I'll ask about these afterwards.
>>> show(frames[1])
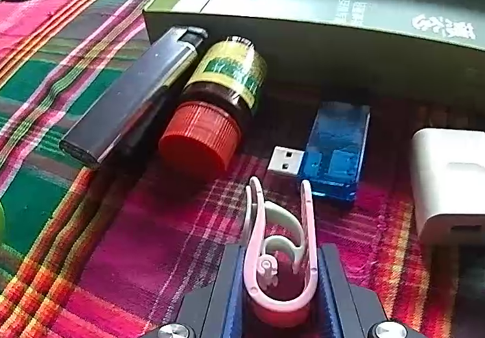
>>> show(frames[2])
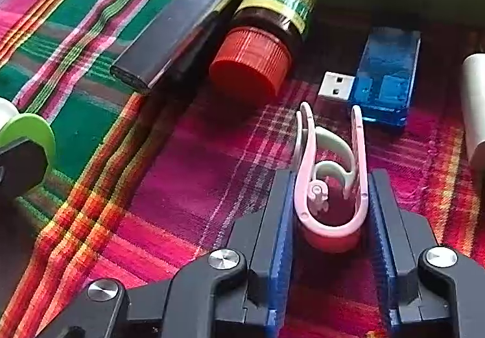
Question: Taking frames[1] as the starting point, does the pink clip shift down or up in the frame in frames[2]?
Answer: up

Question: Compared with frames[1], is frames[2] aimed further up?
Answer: no

